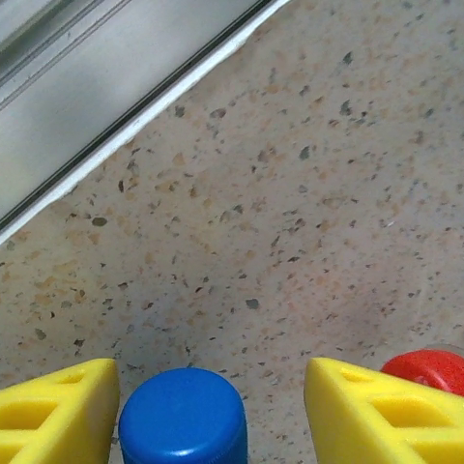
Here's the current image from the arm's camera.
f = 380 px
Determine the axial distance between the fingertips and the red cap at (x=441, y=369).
around 0.010 metres
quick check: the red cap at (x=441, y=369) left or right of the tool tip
right
